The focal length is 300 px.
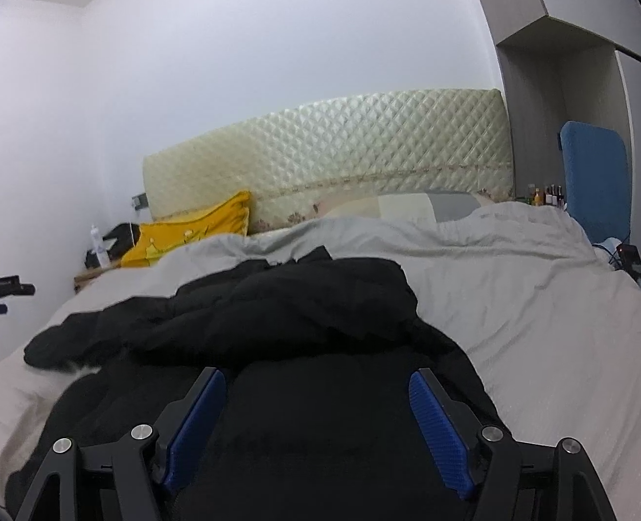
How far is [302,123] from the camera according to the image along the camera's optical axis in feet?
3.750

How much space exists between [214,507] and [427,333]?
278mm

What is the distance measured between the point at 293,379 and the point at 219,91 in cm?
136.9

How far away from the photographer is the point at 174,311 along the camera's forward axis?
41.8cm

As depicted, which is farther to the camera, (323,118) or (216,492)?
(323,118)

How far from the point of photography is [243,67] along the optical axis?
114.6 centimetres

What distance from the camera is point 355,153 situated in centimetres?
113.7

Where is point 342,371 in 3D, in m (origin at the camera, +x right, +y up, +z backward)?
(0.023, -0.117, -0.300)

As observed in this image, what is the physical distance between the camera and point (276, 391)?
0.273m

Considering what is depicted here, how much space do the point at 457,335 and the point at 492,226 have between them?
1.349 ft

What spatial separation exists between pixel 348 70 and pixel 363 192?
0.561 meters

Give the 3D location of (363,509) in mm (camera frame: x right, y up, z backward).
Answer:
(29, -156, -140)

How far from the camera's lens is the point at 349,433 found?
211 millimetres

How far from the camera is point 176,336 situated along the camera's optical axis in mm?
342

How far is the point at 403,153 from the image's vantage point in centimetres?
109.8

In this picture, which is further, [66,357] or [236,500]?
[66,357]

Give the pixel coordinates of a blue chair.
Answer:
(595, 181)

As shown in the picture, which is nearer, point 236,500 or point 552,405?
point 236,500

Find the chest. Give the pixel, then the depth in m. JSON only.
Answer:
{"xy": [276, 318], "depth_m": 0.344}
